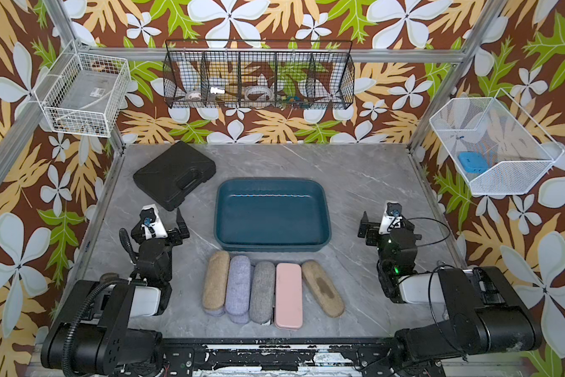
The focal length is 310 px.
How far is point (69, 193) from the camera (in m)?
0.934
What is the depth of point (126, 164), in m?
1.178
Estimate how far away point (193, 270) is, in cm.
91.2
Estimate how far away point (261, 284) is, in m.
0.819
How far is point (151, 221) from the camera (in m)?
0.744
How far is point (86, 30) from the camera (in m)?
0.904
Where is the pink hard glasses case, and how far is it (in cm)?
(289, 275), 83.5 cm
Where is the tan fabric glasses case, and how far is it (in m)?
(217, 272), 0.838 m
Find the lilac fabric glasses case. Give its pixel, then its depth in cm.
(237, 295), 79.8 cm
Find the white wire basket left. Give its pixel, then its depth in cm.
(82, 93), 86.6 cm
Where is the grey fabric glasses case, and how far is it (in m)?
(262, 291), 0.806 m
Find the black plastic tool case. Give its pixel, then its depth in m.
(166, 179), 1.058 m
